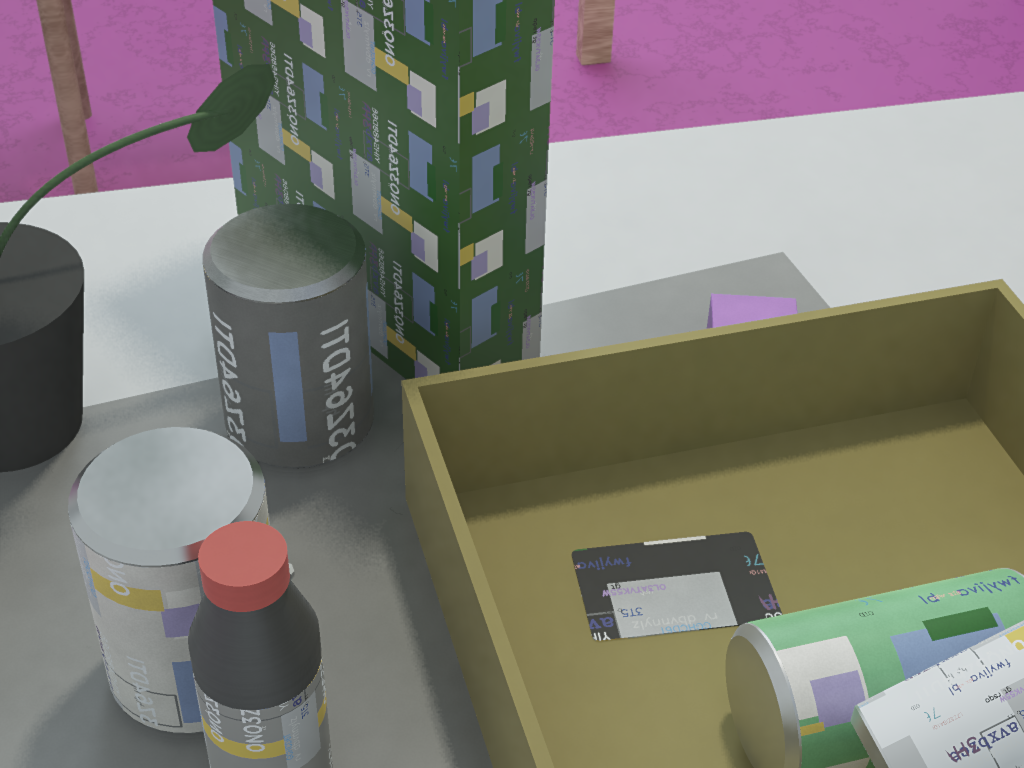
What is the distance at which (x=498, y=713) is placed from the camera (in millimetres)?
599

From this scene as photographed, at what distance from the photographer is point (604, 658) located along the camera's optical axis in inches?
26.43

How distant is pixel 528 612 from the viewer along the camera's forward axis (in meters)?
0.69

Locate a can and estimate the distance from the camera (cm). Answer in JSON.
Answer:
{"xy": [291, 333], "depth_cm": 69.8}

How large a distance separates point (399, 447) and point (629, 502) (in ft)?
0.39

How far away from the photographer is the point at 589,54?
235.4cm

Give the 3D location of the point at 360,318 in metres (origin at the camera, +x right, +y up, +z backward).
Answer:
(-0.070, 0.030, -0.723)

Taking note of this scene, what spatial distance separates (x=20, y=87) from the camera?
2.29 metres

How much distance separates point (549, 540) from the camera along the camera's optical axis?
723 millimetres

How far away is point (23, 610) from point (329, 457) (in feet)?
0.52

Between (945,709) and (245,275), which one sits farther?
(245,275)

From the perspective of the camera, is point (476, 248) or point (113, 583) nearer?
point (113, 583)

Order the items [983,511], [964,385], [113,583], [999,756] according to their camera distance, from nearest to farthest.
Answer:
[999,756] < [113,583] < [983,511] < [964,385]

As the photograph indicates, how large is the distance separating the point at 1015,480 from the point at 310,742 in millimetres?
377

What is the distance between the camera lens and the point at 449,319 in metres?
0.75

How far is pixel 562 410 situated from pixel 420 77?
166 mm

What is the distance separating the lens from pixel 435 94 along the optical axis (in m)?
0.67

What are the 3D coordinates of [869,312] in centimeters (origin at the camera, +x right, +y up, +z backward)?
(17.0, 3.4, -74.2)
